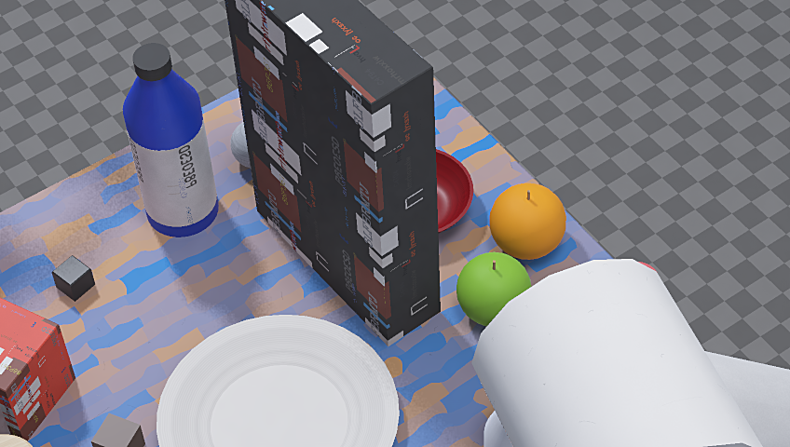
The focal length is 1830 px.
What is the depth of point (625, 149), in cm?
252.0
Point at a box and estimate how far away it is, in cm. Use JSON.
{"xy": [344, 151], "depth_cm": 136.8}
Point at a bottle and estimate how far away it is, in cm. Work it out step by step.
Location: (170, 146)
Edges: (131, 146), (205, 132)
Span in the image = sqrt((205 - 131)^2 + (146 - 132)^2) = 75 px
Real span: about 6.2 cm
Distance = focal length * real span / span in the image = 1830 * 6.2 / 75 = 151.3 cm
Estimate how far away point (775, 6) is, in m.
2.679
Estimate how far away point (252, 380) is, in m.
1.496
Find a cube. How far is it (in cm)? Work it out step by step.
Location: (73, 277)
Edges: (61, 264), (85, 292)
Span in the image = sqrt((85 - 61)^2 + (292 - 264)^2) = 37 px
Real span: about 3.1 cm
Distance = focal length * real span / span in the image = 1830 * 3.1 / 37 = 153.3 cm
